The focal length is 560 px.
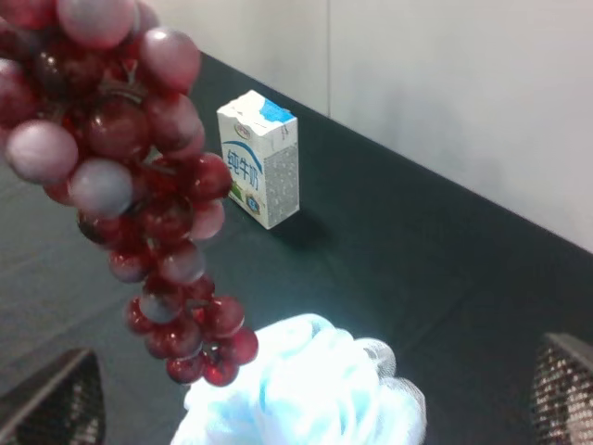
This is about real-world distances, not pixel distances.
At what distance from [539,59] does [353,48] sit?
0.186 meters

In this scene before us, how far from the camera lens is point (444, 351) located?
0.439 meters

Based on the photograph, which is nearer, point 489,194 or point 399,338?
point 399,338

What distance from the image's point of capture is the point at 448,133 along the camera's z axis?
55.3 cm

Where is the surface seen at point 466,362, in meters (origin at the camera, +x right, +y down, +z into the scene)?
(0.128, 0.106, 0.434)

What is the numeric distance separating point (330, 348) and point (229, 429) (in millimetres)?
73

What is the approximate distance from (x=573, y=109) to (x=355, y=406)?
30.5 centimetres

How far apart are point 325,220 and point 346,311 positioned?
106 millimetres

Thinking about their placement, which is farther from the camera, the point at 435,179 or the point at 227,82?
the point at 227,82

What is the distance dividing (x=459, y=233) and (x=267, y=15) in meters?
0.318

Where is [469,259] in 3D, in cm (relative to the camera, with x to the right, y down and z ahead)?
(15.3, 3.2, 50.6)

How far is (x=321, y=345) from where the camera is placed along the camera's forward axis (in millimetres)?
333

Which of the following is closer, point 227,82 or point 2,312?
point 2,312

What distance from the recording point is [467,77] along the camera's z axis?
0.507 m

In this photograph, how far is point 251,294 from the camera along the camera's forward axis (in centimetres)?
47.4

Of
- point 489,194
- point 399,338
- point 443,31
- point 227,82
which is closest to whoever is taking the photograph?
point 399,338

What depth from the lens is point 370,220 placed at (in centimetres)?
53.8

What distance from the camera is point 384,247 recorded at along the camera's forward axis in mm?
513

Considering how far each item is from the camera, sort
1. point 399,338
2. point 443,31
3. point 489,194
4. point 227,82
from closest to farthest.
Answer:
1. point 399,338
2. point 443,31
3. point 489,194
4. point 227,82

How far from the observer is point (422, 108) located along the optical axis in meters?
0.557

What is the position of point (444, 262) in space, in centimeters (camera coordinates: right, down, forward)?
(12.9, 3.5, 50.2)

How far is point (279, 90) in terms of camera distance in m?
0.681

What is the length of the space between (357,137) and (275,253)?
192 mm
